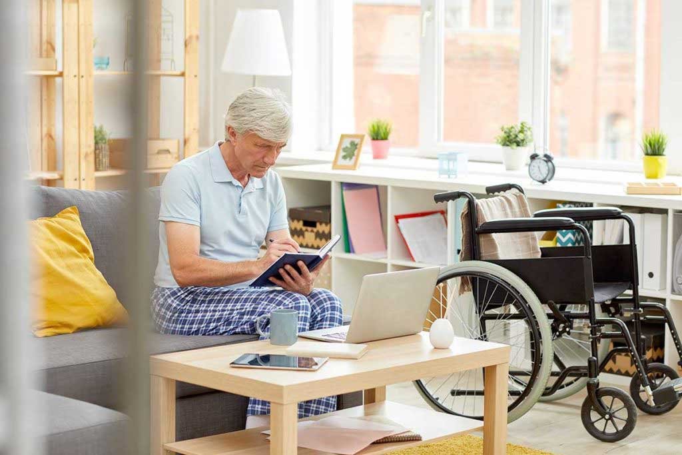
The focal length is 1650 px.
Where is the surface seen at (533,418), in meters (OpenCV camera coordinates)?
(0.62, 0.62, 5.35)

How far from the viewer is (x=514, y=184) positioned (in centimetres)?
560

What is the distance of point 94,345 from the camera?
428cm

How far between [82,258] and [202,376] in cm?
130

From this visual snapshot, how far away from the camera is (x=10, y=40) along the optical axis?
2.12 ft

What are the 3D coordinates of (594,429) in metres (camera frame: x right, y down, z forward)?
(0.75, 0.60, 4.87)

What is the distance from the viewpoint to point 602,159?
6.95m

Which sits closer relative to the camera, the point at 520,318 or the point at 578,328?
the point at 520,318

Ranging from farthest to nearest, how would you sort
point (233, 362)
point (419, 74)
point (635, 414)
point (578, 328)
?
1. point (419, 74)
2. point (578, 328)
3. point (635, 414)
4. point (233, 362)

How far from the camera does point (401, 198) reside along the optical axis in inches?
263

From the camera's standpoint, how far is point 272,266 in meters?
4.30

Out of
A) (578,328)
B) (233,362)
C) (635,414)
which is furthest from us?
(578,328)

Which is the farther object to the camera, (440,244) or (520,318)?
(440,244)

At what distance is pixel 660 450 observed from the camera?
4.70m

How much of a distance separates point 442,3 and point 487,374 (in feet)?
12.7

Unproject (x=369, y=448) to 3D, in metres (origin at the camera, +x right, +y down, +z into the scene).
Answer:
(0.06, 0.49, 3.62)

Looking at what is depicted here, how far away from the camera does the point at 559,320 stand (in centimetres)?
483

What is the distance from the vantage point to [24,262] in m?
0.66

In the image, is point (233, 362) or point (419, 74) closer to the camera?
point (233, 362)

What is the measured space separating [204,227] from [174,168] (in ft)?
0.60

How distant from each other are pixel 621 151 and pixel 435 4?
1.22m

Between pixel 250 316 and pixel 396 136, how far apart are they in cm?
384

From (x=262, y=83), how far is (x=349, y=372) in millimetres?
5149
